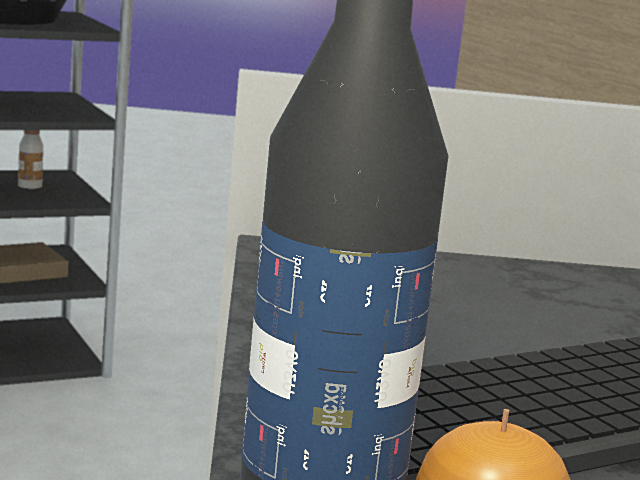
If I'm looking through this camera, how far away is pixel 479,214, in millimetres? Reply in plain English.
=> Approximately 1054 millimeters.
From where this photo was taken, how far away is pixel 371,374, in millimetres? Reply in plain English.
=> Pixel 371,374 sits about 518 millimeters away.
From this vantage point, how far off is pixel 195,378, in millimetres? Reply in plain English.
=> Roughly 2391 millimeters.
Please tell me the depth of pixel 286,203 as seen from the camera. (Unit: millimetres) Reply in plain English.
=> 508 millimeters or so.
